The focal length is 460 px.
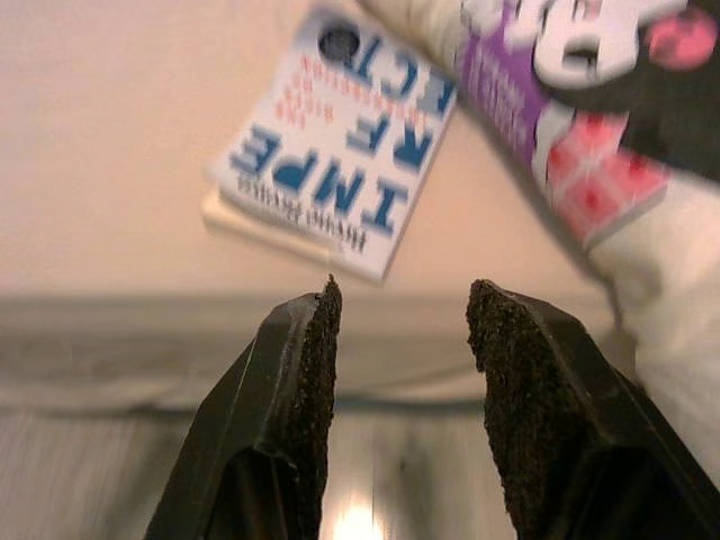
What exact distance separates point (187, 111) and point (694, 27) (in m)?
0.370

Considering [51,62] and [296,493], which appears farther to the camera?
[51,62]

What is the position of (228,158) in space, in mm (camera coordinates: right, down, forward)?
(-94, -77, 327)

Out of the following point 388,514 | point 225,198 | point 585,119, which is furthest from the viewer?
point 388,514

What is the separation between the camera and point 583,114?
0.888ft

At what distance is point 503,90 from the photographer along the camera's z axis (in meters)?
0.310

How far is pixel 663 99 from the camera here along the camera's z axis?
25.4 centimetres

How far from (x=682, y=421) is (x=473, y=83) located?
266 mm

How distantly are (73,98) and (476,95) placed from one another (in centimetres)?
36.3

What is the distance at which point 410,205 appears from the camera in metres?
0.340

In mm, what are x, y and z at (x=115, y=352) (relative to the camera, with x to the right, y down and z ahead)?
(-208, 74, 387)

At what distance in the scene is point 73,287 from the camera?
331mm

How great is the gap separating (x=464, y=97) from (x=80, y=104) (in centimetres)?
34.5

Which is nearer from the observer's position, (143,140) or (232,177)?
(232,177)

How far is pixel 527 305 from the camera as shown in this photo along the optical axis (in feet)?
0.273

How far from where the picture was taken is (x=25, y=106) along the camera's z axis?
0.422 metres

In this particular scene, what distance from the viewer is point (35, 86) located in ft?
1.427

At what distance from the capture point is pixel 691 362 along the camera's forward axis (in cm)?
27.5

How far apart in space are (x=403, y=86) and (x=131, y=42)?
288mm

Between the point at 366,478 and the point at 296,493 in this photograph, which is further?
the point at 366,478

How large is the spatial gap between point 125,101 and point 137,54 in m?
0.067

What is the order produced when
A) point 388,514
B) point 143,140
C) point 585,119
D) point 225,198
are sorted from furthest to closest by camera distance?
point 388,514, point 143,140, point 225,198, point 585,119

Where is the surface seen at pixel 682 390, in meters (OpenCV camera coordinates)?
(0.196, 0.076, 0.277)
